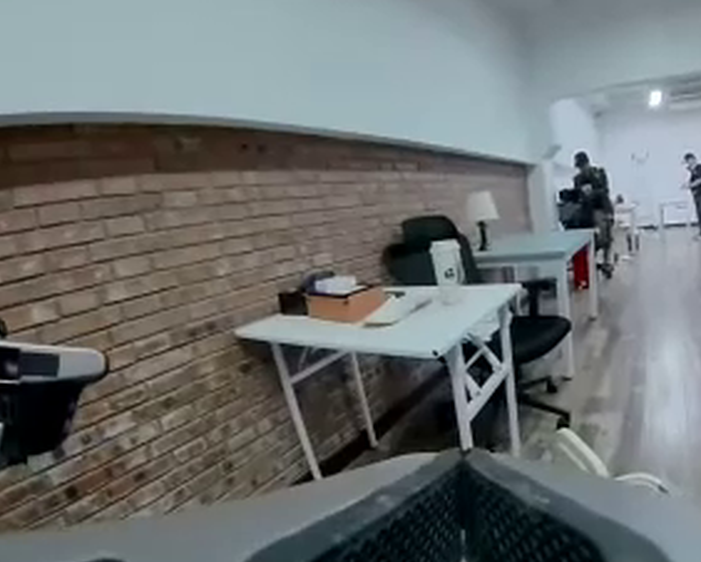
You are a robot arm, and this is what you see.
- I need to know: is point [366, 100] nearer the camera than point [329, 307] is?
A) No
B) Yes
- A
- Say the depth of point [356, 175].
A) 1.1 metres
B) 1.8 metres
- B
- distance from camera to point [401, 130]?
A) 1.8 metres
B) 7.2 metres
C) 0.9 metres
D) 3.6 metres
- A
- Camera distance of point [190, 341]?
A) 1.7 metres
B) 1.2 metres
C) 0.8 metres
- B
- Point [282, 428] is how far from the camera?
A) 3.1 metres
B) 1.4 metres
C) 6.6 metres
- B
